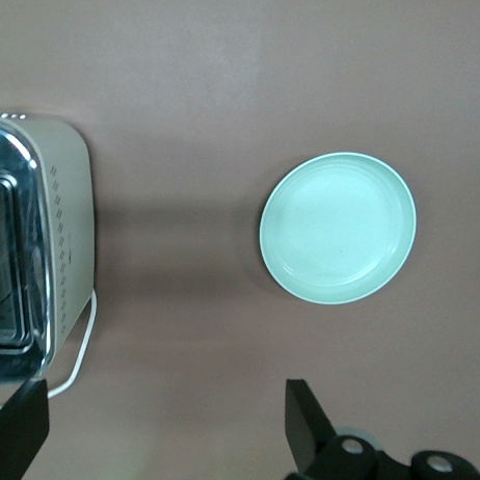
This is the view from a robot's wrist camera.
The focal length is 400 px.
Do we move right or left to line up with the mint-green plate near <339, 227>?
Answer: right
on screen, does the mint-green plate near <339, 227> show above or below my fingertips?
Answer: above
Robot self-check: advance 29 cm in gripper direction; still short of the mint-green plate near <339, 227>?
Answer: yes
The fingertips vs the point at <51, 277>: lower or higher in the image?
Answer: lower
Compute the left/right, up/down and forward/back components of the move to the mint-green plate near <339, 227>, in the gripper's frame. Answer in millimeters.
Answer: right 199 mm, then up 41 mm, then forward 367 mm
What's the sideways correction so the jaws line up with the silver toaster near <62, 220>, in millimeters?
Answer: left 117 mm
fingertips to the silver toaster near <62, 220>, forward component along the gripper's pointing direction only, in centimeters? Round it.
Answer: 23 cm
